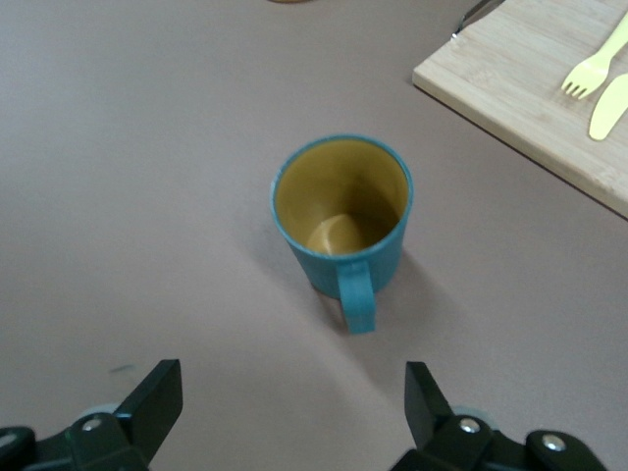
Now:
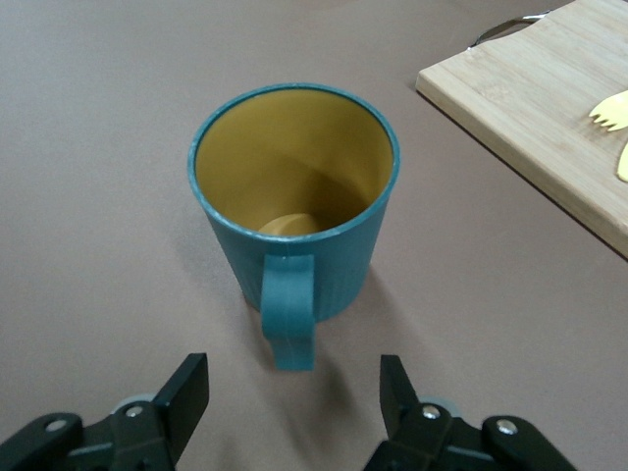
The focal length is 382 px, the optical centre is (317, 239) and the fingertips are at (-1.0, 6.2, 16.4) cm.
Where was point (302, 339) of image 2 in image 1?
[369, 315]
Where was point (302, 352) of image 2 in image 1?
[368, 321]
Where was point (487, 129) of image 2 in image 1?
[477, 113]
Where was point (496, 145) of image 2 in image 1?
[486, 125]
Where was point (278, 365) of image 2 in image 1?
[350, 330]
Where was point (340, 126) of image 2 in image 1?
[366, 158]
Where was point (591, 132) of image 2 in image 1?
[566, 100]
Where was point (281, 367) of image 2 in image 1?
[352, 331]
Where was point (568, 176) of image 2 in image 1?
[549, 144]
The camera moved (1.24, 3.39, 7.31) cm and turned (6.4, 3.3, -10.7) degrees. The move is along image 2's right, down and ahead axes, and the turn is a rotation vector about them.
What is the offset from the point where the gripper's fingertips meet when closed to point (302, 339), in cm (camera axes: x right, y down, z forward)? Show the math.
In image 1: (369, 315)
Lens distortion: small
With the camera's turn undone = (369, 315) rotated by (-6.4, -3.3, 10.7) degrees = (329, 366)
Parallax in x = 329 - 302 = 27 px
Pixels from centre = 329 - 317 = 12 px
Depth = (focal length * move right - pixels from centre * move ahead) / parallax = (382 * 1.24 - 12 * 7.31) / 27 = (473.68 - 87.72) / 27 = 385.96 / 27 = 14.3 cm
Right of the camera = (x - centre x) * depth / focal length = (302 - 317) * 14.3 / 382 = -0.6 cm
Down from the camera = (y - centre y) * depth / focal length = (339 - 239) * 14.3 / 382 = 3.7 cm
Offset = (right, down, depth) - fingertips = (-0.6, 3.7, 14.3) - (-1.0, 6.2, 16.4) = (0.4, -2.5, -2.1) cm
Would closing now pinch that exact spot? no
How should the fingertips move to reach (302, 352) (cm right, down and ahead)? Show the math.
In image 1: (368, 321)
Lens distortion: small
With the camera's turn undone = (368, 321) rotated by (-6.4, -3.3, 10.7) degrees = (327, 372)
Parallax in x = 327 - 302 = 25 px
Pixels from centre = 327 - 317 = 10 px
Depth = (focal length * move right - pixels from centre * move ahead) / parallax = (382 * 1.24 - 10 * 7.31) / 25 = (473.68 - 73.1) / 25 = 400.58 / 25 = 16.0 cm
Right of the camera = (x - centre x) * depth / focal length = (302 - 317) * 16.0 / 382 = -0.6 cm
Down from the camera = (y - centre y) * depth / focal length = (352 - 239) * 16.0 / 382 = 4.7 cm
Offset = (right, down, depth) - fingertips = (-0.6, 4.7, 16.0) - (-1.0, 6.2, 16.4) = (0.4, -1.5, -0.4) cm
Would closing now pinch that exact spot? maybe
